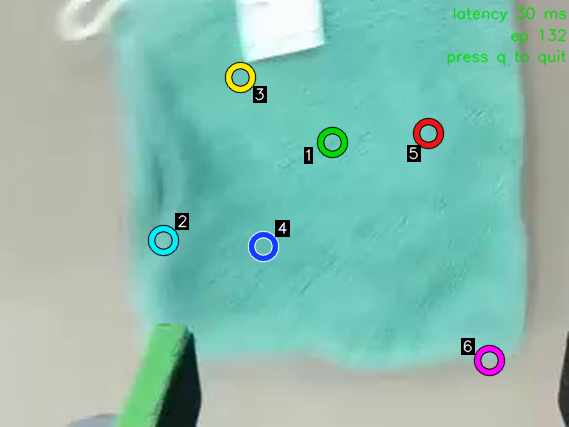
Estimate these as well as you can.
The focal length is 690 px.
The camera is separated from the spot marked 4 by 28.3cm.
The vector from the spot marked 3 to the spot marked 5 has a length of 8.1cm.
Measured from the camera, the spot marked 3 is 28.4cm away.
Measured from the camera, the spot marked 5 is 26.5cm away.
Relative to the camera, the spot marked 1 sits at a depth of 27.6cm.
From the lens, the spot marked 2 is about 28.3cm away.
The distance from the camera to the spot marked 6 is 30.3cm.
